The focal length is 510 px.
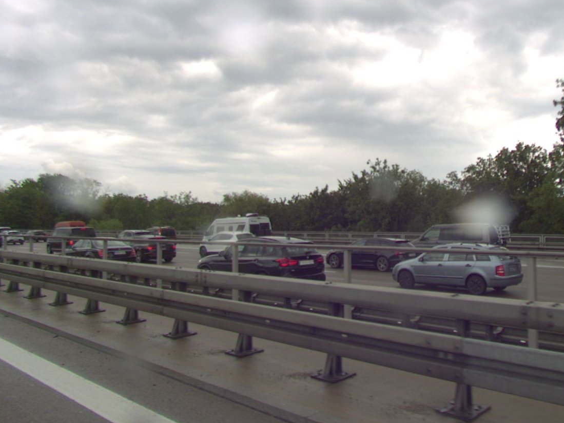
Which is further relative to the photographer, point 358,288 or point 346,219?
point 346,219

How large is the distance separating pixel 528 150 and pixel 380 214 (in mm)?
37393

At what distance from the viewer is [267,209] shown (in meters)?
63.1

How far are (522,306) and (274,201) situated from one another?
53.1 meters

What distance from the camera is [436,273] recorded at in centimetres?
1482

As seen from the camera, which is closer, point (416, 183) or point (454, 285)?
point (454, 285)

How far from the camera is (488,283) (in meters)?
13.6

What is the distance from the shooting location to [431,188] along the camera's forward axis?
183ft

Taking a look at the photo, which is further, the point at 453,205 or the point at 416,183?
the point at 453,205

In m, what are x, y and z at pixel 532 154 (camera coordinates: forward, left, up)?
(71.51, -37.07, 8.18)

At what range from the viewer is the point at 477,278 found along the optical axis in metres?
13.8

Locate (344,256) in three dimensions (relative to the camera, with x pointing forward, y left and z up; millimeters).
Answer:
(6389, -789, -558)

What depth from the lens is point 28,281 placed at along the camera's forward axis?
977cm

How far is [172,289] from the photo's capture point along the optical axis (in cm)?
1295

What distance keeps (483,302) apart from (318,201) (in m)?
47.6

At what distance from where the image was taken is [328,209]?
59881 millimetres

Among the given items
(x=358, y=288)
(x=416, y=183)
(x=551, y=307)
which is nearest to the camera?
(x=551, y=307)

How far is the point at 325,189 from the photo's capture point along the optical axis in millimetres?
60810

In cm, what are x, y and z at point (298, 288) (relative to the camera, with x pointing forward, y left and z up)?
(1398, -50, -203)

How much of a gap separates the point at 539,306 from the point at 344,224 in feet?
163

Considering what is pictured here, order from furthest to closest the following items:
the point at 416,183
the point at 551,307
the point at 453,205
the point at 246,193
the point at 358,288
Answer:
the point at 246,193, the point at 453,205, the point at 416,183, the point at 358,288, the point at 551,307

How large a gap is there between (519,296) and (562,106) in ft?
92.6

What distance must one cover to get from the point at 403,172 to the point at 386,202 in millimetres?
5618
